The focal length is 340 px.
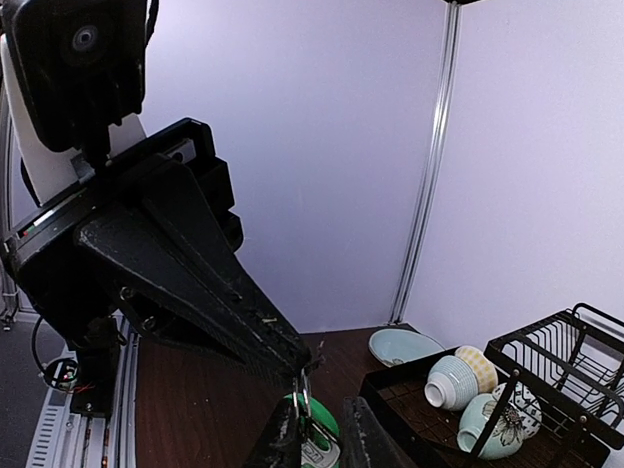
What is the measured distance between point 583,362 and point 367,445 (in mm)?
588

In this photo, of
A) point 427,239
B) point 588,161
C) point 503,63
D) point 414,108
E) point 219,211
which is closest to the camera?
point 219,211

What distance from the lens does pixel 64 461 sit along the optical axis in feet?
0.97

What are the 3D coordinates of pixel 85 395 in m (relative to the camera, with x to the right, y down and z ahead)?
(-0.362, 0.258, 0.415)

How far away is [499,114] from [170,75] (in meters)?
0.72

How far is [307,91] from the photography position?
696 millimetres

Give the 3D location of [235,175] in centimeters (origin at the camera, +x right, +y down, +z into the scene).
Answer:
(-16.0, -12.2, 69.1)

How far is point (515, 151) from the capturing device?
633 millimetres

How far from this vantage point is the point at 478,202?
0.73 metres

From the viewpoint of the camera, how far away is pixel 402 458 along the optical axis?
0.43 meters

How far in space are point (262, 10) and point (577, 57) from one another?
0.66m

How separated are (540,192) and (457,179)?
245 millimetres

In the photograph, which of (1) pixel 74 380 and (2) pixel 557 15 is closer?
(1) pixel 74 380

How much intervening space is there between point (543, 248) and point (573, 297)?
4.65 inches

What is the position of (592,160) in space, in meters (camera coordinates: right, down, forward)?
(0.517, -0.134, 0.466)

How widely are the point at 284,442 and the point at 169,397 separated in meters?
0.53

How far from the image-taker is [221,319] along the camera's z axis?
8.9 cm

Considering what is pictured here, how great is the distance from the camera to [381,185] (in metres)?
0.84

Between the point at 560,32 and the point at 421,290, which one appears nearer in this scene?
the point at 560,32

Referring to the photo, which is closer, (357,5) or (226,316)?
(226,316)

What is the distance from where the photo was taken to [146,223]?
0.317 ft

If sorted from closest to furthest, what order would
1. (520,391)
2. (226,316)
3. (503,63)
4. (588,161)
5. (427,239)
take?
(226,316)
(520,391)
(588,161)
(503,63)
(427,239)

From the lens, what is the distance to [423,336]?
80.4 centimetres
